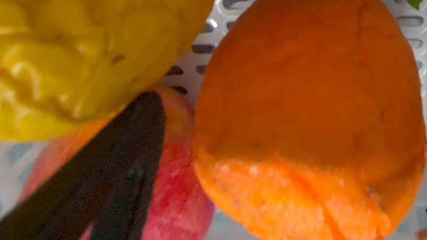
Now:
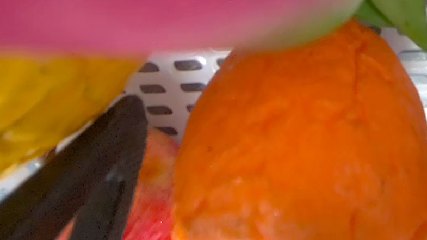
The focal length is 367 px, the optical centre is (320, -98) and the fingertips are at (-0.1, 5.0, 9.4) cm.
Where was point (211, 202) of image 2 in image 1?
[233, 129]
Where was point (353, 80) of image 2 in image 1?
[357, 31]
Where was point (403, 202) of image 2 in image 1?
[399, 132]
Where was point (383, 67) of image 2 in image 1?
[383, 24]
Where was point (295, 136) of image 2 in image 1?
[306, 74]
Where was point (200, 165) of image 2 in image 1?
[223, 99]
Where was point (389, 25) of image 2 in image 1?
out of view
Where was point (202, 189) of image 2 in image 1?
[225, 119]
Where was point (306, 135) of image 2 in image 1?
[316, 73]
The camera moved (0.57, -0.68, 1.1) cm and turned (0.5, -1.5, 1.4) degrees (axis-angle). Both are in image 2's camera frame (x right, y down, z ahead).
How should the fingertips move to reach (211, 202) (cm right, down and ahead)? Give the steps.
Same point in image 1: (233, 129)
Lens distortion: small
Corrected for the turn = (233, 129) rotated by (-0.5, 1.5, -1.4) degrees = (248, 134)
Shift in y = 134 - 202 = -68 px
Pixels from centre = 134 - (-98) = 232 px
Depth = (focal length * move down - pixels from centre * move ahead) / shift = (367 * (-0.68) - 232 * 1.1) / (-68) = (-249.56 - 255.2) / (-68) = -504.76 / (-68) = 7.4 cm
Right of the camera ≈ -2.2 cm
Down from the camera ≈ 5.7 cm
From the fingertips = (right, down, depth) - fingertips = (-2.2, 5.7, 7.4) - (-0.1, 5.0, 9.4) = (-2.1, 0.7, -2.0) cm
Would the fingertips close on that exact spot? maybe
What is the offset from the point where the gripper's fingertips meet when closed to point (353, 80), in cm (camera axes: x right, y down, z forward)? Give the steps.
Same point in image 1: (357, 31)
Lens distortion: small
Corrected for the turn = (357, 31) rotated by (-0.5, 1.5, -1.4) degrees = (370, 34)
Shift in y = 34 - 80 = -46 px
Pixels from centre = 34 - (-98) = 132 px
Depth = (focal length * move down - pixels from centre * move ahead) / shift = (367 * (-0.68) - 132 * 1.1) / (-46) = (-249.56 - 145.2) / (-46) = -394.76 / (-46) = 8.6 cm
Right of the camera ≈ 0.8 cm
Down from the camera ≈ 3.9 cm
From the fingertips = (right, down, depth) - fingertips = (0.8, 3.9, 8.6) - (-0.1, 5.0, 9.4) = (0.9, -1.1, -0.8) cm
Would the fingertips close on that exact spot? maybe
